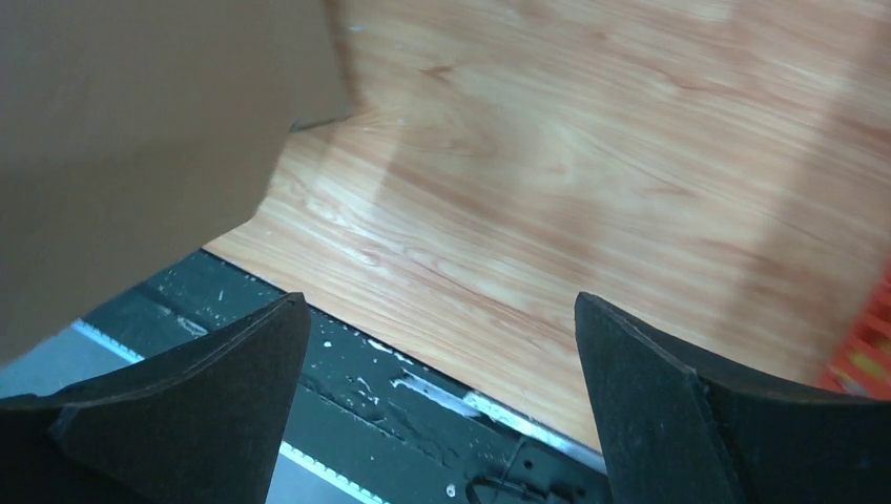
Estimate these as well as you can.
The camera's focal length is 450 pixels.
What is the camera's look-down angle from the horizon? 75 degrees
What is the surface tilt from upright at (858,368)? 6 degrees
